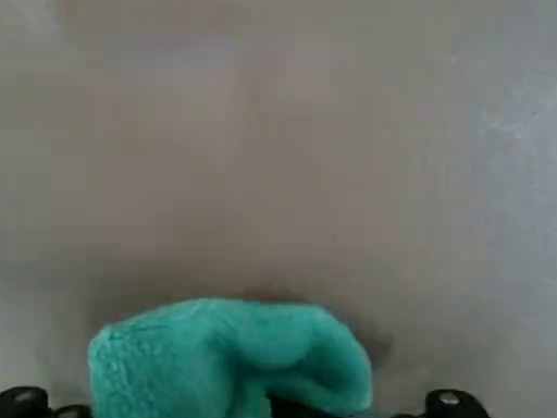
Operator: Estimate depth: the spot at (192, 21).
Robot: 9.9 cm
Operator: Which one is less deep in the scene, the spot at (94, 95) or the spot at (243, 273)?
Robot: the spot at (94, 95)
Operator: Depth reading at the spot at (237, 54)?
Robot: 10.2 cm
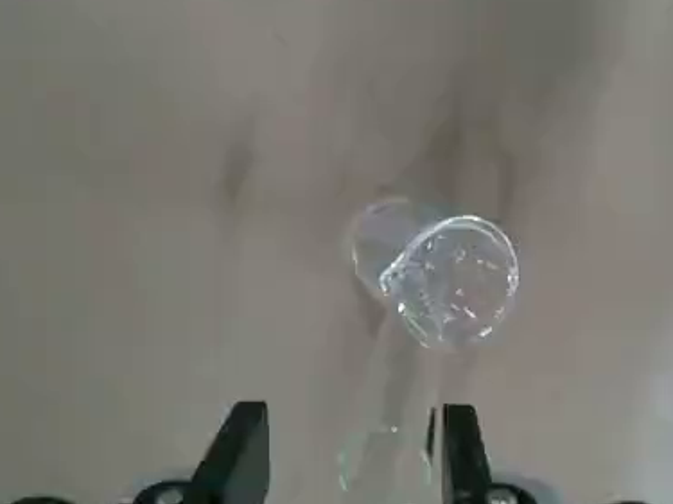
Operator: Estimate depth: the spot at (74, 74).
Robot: 24.4 cm
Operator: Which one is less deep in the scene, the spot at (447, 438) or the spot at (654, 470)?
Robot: the spot at (447, 438)
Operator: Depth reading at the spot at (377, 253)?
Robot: 29.6 cm
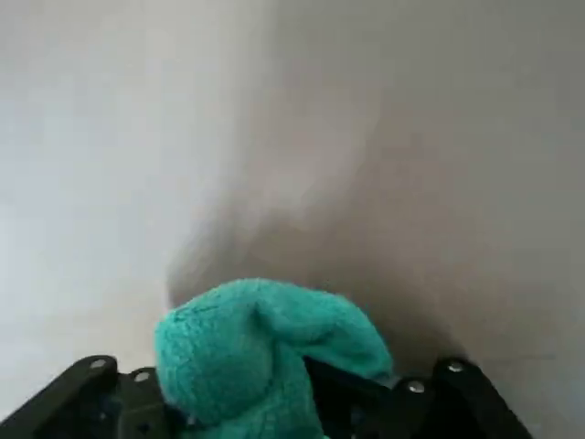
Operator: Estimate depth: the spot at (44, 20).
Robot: 11.3 cm
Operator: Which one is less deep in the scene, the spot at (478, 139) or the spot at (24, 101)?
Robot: the spot at (478, 139)
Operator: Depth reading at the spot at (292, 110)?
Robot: 10.5 cm
